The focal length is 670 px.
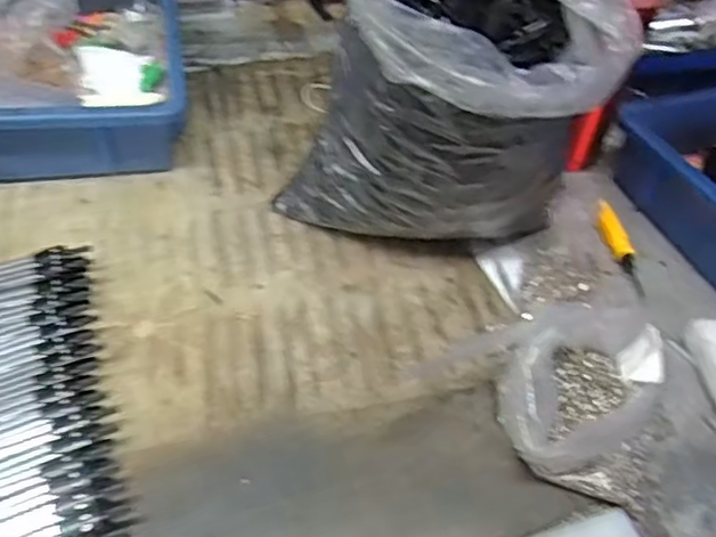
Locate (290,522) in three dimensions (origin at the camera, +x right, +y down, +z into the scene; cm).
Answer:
(-4.1, 15.5, 39.9)

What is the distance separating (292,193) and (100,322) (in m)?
0.186

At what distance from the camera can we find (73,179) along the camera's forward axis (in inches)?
23.43

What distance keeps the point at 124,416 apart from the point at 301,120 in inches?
13.99

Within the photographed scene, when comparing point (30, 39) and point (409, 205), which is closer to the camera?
point (409, 205)

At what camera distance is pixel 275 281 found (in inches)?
20.93

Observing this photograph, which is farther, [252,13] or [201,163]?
[252,13]

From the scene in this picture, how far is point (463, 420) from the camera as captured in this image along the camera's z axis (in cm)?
45.5

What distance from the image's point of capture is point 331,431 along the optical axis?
44.3 centimetres

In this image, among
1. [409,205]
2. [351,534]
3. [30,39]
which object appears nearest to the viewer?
[351,534]

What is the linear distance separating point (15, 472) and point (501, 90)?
36.7cm

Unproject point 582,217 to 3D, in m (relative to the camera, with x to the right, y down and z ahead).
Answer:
(0.162, -0.036, 0.490)

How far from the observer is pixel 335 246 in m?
0.563

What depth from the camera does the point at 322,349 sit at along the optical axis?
491mm

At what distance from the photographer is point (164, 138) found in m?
0.573

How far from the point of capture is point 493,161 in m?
0.450

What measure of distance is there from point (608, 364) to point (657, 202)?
0.185 meters

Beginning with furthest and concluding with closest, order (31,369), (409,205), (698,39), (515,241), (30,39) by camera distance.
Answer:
(698,39)
(30,39)
(515,241)
(409,205)
(31,369)

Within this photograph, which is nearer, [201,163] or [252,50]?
[201,163]

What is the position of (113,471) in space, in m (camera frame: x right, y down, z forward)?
(-0.147, 0.122, 0.395)

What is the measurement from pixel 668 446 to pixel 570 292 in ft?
0.441

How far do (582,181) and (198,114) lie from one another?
14.70 inches

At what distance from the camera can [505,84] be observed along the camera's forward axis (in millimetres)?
403
